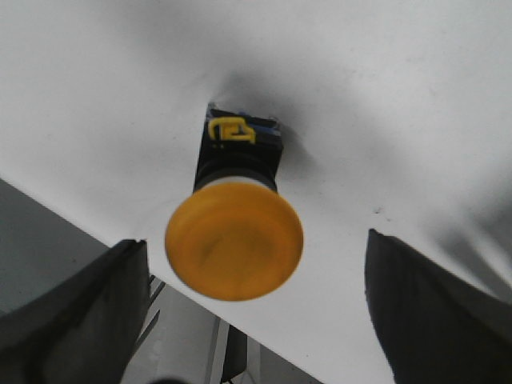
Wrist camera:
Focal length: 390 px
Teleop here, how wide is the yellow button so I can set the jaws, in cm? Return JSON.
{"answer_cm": 3.8}
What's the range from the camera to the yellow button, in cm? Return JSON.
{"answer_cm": 10.5}
